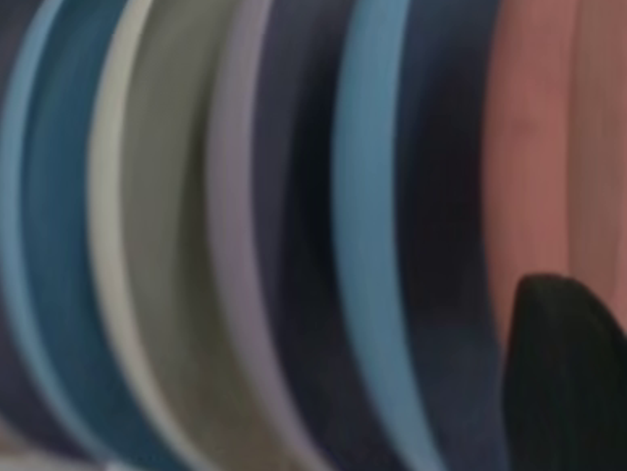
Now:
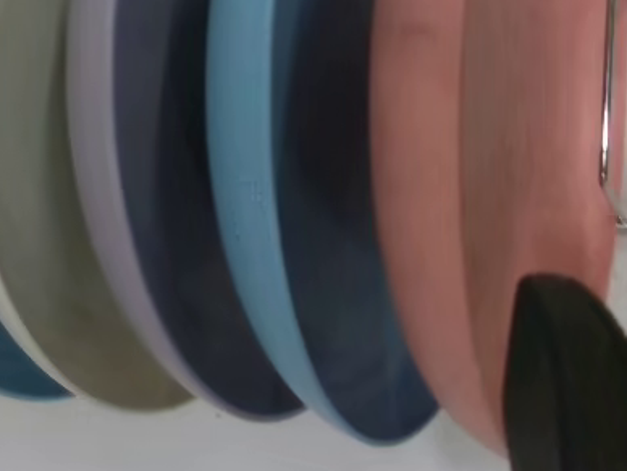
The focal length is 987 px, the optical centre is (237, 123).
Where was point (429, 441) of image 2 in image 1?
out of view
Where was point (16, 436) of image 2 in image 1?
out of view
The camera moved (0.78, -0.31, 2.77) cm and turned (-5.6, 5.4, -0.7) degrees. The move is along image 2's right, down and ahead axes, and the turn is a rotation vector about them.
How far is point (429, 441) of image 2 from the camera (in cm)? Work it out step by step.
Match in image 1: out of view, so can't triangulate
Depth by eye: about 37.9 cm
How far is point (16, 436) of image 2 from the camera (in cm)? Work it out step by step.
Match in image 1: out of view, so can't triangulate
Depth by eye: about 45.5 cm
